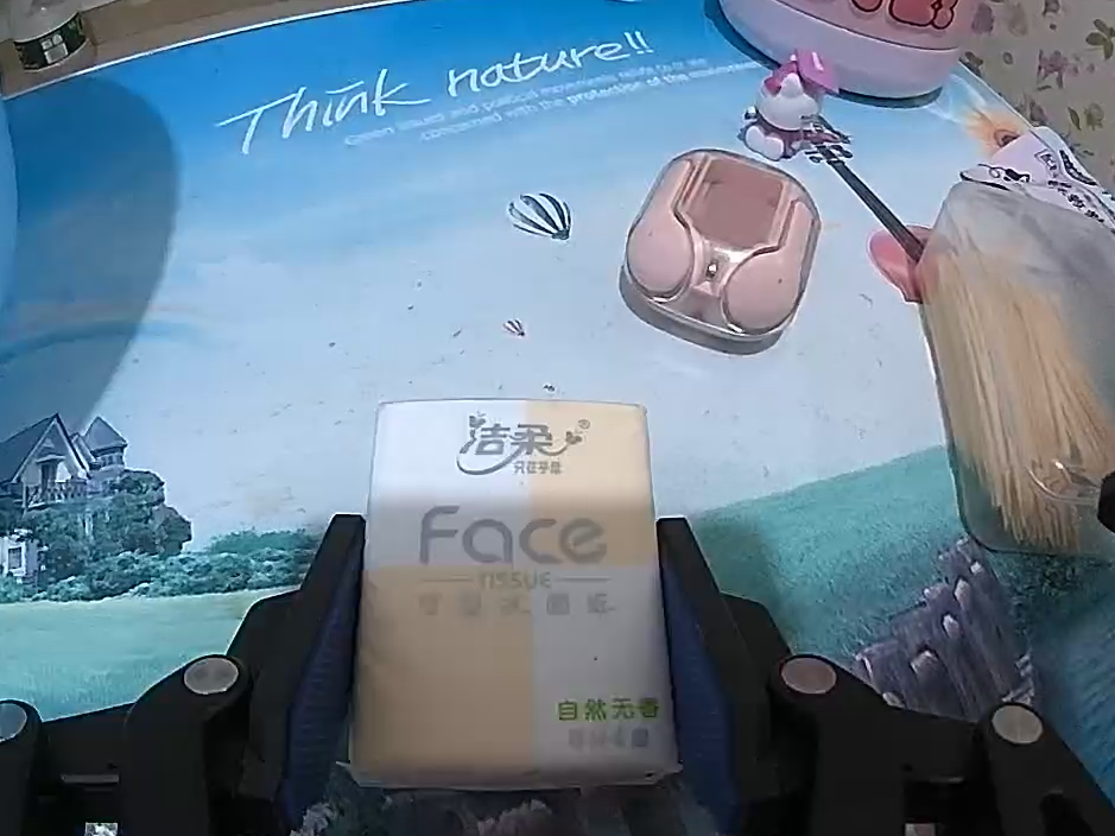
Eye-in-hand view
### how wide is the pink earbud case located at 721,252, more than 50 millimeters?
No

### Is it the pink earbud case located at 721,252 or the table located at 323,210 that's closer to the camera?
The pink earbud case

